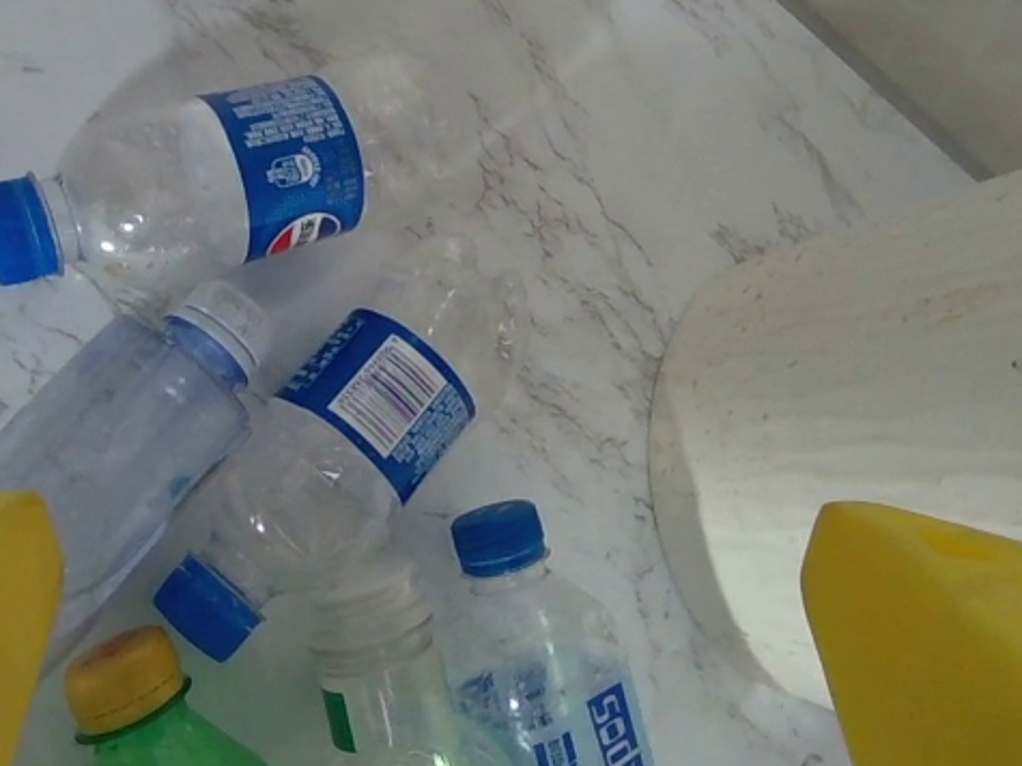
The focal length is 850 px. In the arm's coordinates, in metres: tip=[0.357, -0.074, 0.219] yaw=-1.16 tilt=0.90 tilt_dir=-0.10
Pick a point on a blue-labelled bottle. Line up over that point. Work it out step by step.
Blue-labelled bottle: pixel (538, 659)
Where the gripper would land: (120, 500)
Gap right in the image ~ 0.140 m
Gap up in the image ~ -0.053 m
Image right, in the arm's axes = (cos(yaw), sin(yaw)) = (cos(-1.16), sin(-1.16)) = (0.399, -0.917)
Image up, in the arm's axes = (-sin(yaw), cos(yaw)) = (0.917, 0.399)
Move = gap right * image right + gap up * image up = 0.140 * (0.399, -0.917) + (-0.053) * (0.917, 0.399) = (0.007, -0.150) m
Target = tip + move = (0.357, -0.074) + (0.007, -0.150) = (0.364, -0.224) m
Distance to move = sqrt(0.007**2 + (-0.150)**2) = 0.150 m
Lined up before the move (within 0.02 m)? 0.150 >= 0.02, so no
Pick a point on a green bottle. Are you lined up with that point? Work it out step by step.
Green bottle: pixel (128, 689)
Where the gripper would land: (120, 500)
Gap right in the image ~ 0.004 m
Gap up in the image ~ -0.050 m
Image right, in the arm's axes = (cos(yaw), sin(yaw)) = (cos(-1.16), sin(-1.16)) = (0.399, -0.917)
Image up, in the arm's axes = (-sin(yaw), cos(yaw)) = (0.917, 0.399)
Move = gap right * image right + gap up * image up = 0.004 * (0.399, -0.917) + (-0.050) * (0.917, 0.399) = (-0.044, -0.024) m
Target = tip + move = (0.357, -0.074) + (-0.044, -0.024) = (0.313, -0.098) m
Distance to move = sqrt((-0.044)**2 + (-0.024)**2) = 0.050 m
Lined up (within 0.02 m)? 0.050 >= 0.02, so no
